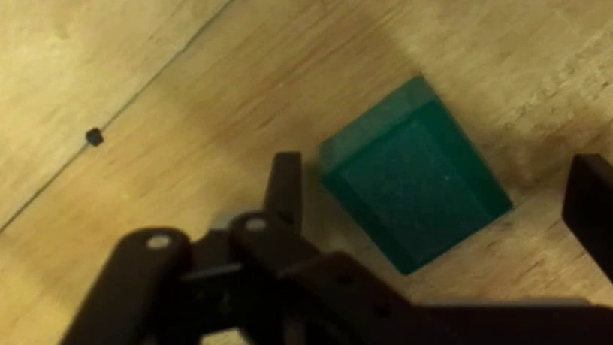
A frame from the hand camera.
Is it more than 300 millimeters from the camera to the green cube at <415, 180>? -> No
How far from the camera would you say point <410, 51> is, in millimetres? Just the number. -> 155
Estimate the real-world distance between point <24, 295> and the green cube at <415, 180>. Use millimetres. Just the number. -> 136
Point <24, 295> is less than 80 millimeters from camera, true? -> No
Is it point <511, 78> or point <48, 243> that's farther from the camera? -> point <48, 243>
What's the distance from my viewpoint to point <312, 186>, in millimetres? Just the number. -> 171
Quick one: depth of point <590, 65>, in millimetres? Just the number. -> 153
